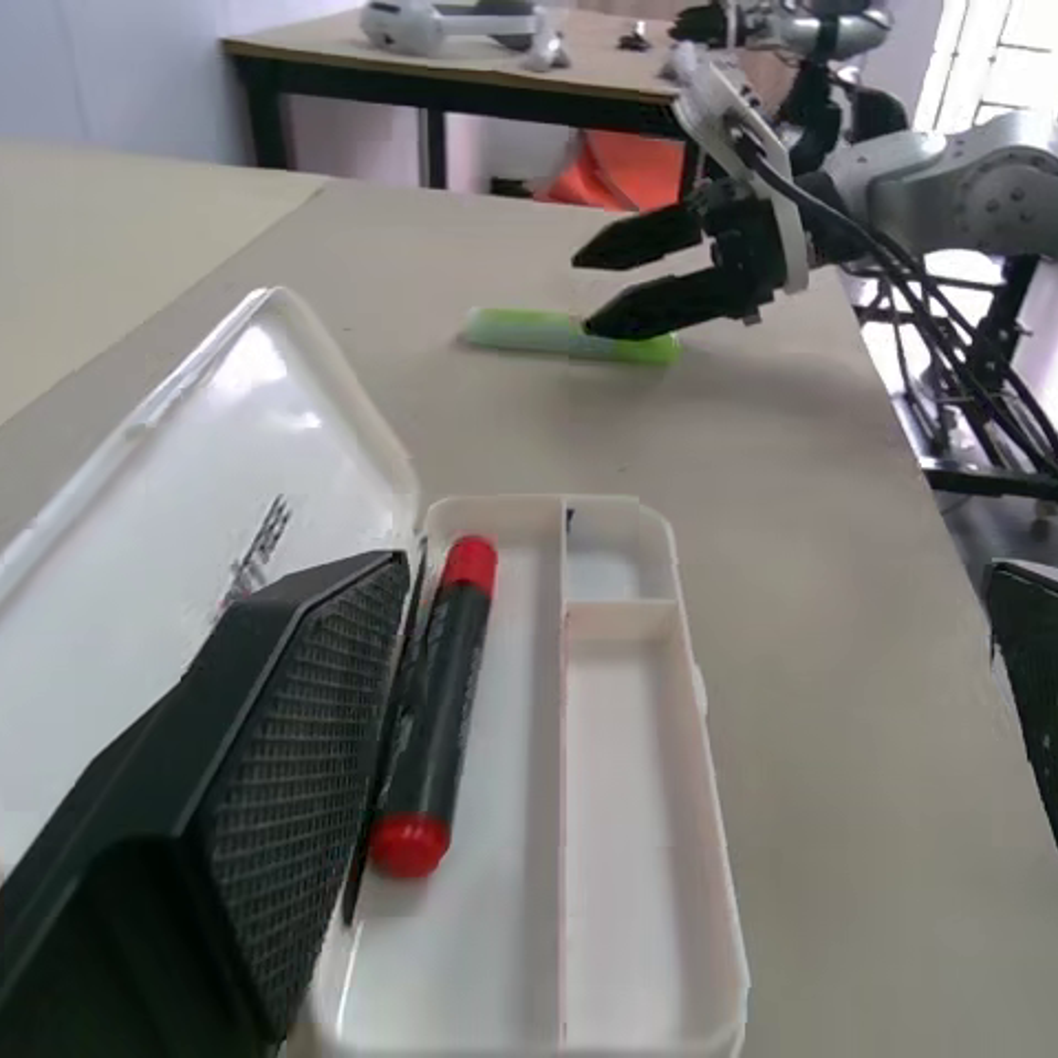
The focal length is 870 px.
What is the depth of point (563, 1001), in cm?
17.6
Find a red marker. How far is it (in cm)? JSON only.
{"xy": [411, 832], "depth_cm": 19.7}
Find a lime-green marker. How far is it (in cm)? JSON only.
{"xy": [494, 329], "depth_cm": 45.1}
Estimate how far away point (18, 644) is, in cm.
14.6
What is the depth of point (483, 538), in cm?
29.6
